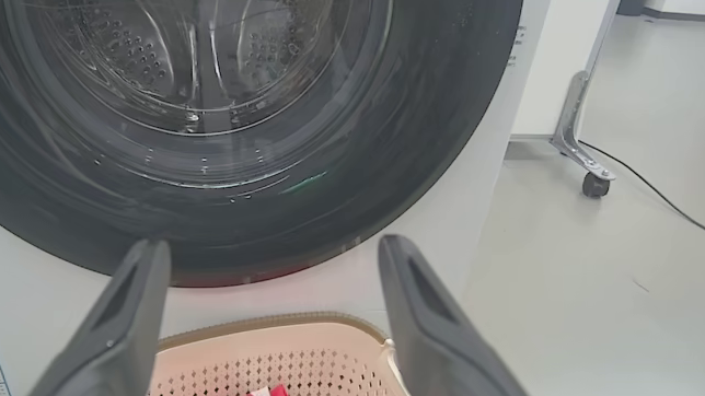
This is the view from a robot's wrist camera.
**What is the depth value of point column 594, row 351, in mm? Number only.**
783

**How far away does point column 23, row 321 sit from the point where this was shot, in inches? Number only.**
18.2

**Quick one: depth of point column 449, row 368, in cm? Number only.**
7.6

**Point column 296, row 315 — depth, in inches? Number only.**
21.5

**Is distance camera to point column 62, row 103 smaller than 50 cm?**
Yes

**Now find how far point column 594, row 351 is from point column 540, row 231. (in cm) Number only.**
28.8

